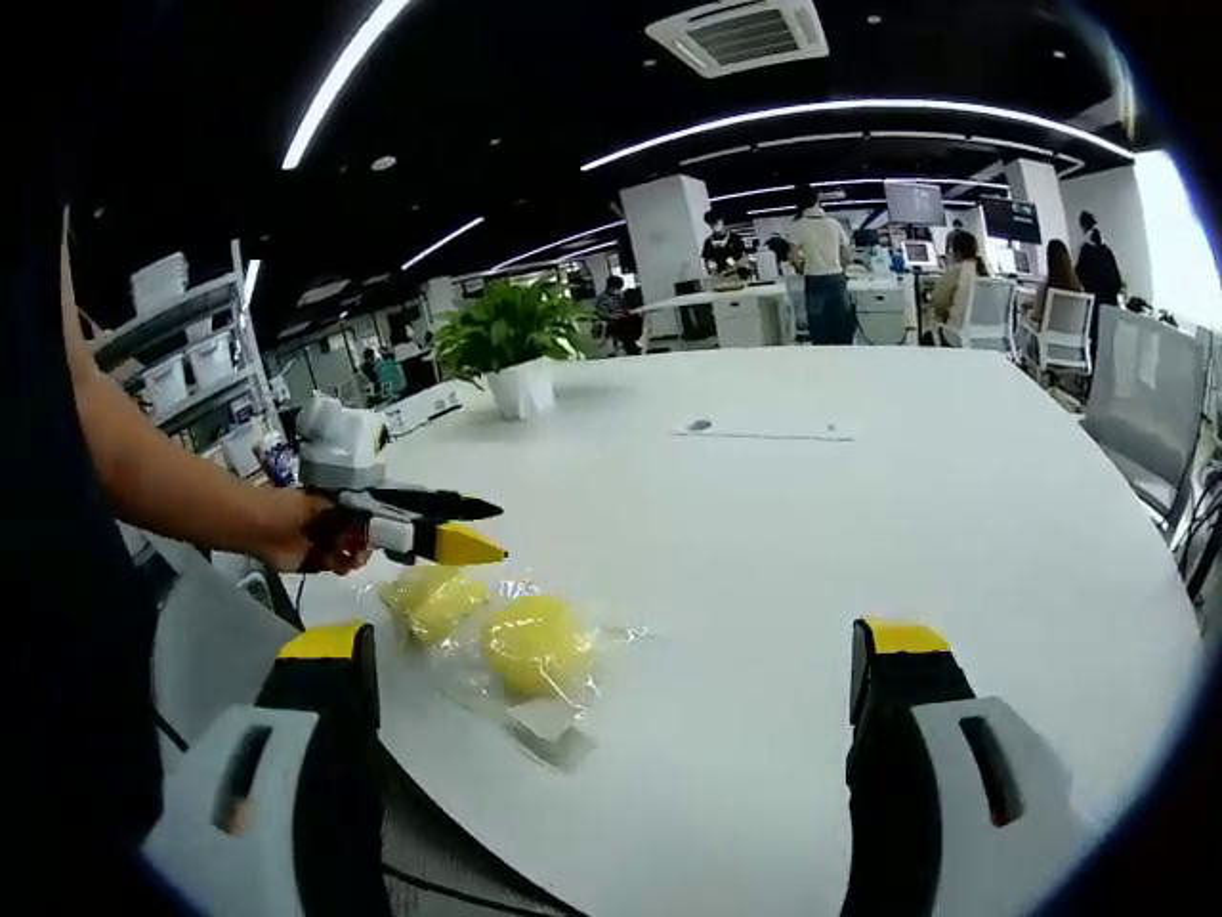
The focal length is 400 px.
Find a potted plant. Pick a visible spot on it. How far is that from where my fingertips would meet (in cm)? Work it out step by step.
Where the fingertips would meet: at (647, 615), depth ≈ 12.8 cm
Potted plant: at (541, 319), depth ≈ 82.4 cm
Forward = object depth - fingertip depth = 82.4 - 12.8 = 69.6 cm
Right of the fingertips ≈ -16.8 cm
Down from the fingertips ≈ -33.9 cm
Straight-line distance = √(forward² + right² + down²) = √(69.6² + (-16.8)² + (-33.9)²) = 79.2 cm
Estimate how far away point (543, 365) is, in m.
0.889
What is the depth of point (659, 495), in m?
0.477
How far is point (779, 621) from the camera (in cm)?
26.4
